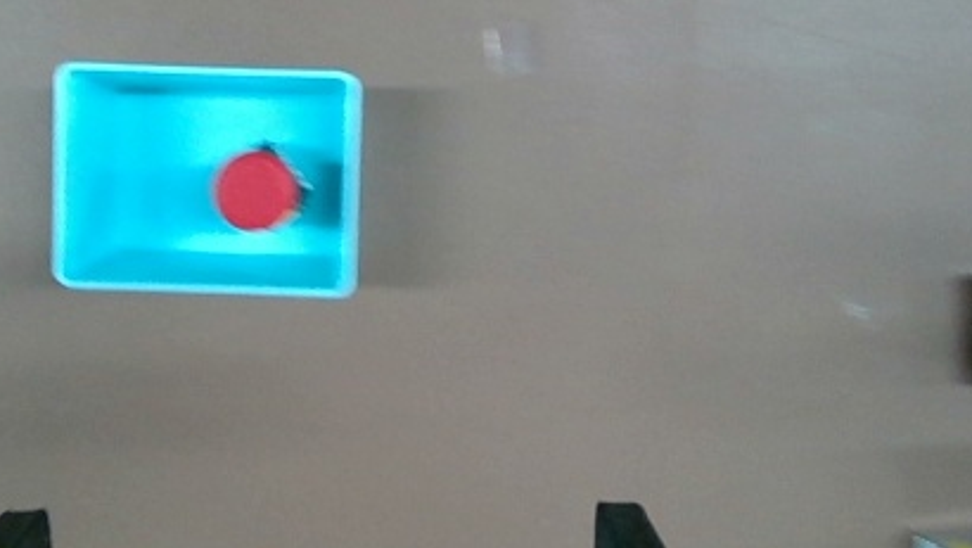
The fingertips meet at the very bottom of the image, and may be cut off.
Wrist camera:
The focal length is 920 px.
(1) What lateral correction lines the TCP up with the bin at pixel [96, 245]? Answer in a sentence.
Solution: The off-center distance of the bin from the gripper centerline is 14.2 cm to the left.
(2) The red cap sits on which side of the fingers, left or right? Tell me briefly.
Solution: The red cap lies to the gripper's left.
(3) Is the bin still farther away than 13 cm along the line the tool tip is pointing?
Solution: Yes
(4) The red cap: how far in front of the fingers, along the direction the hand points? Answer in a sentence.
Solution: The fingertips would draw even with the red cap after a forward move of 27.5 cm.
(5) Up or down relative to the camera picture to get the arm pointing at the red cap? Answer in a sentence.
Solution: Going by the hand-eye camera, the hand must shift toward the red cap up.
